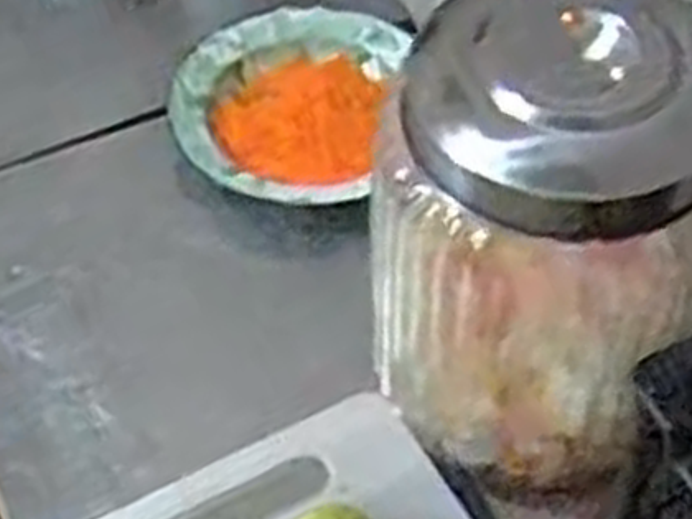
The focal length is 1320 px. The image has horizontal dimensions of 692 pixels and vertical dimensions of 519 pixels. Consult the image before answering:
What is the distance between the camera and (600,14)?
2.290 feet

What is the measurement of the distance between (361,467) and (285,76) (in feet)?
1.221

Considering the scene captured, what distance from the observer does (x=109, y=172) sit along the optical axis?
3.377 ft

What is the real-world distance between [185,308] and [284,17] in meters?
0.286

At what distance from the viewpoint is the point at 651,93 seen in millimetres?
681

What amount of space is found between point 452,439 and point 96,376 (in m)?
0.254

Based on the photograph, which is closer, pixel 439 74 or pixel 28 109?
pixel 439 74

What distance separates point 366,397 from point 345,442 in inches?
1.40

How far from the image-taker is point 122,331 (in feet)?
3.133

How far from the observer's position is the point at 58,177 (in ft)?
3.374

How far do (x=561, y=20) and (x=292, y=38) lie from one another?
17.27 inches

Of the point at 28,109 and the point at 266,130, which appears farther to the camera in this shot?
the point at 28,109

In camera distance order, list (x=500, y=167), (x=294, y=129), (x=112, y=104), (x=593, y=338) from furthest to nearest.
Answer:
(x=112, y=104) > (x=294, y=129) > (x=593, y=338) > (x=500, y=167)

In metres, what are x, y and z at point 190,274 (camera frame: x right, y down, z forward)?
(-0.113, 0.011, 0.979)

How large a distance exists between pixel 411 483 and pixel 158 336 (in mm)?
226

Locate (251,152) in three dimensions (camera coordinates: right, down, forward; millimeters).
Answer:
(-73, -83, 1042)

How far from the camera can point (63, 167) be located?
1031 millimetres

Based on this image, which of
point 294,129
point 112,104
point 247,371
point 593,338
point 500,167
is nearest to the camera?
point 500,167

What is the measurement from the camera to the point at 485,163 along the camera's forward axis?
684mm

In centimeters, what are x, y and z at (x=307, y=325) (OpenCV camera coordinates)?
(-2.7, 4.6, 93.3)

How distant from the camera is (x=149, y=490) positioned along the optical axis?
0.876 m

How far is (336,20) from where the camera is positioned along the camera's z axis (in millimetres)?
1097

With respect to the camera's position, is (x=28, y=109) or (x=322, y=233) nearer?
(x=322, y=233)
